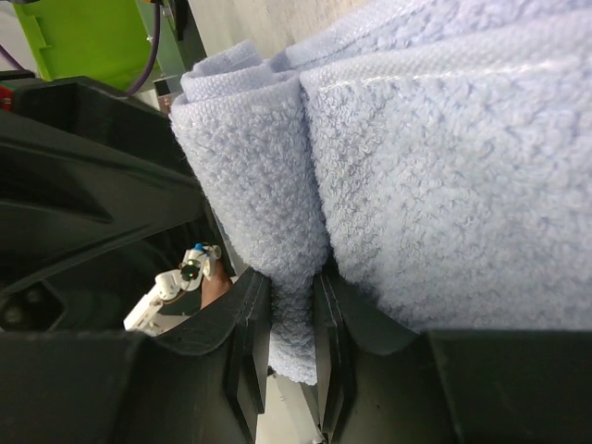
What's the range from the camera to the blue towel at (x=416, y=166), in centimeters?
The camera is 8.3 centimeters from the blue towel at (x=416, y=166).

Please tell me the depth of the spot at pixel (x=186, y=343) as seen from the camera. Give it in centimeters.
Close to 6.8 centimeters.

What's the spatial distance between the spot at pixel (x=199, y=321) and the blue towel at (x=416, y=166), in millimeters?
~62 millimeters

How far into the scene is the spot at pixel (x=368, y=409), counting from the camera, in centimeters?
It's roughly 5.8 centimeters from the lens.

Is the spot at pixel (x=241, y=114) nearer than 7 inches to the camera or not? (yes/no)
Yes.

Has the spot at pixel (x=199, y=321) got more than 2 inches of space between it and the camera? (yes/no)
Yes.

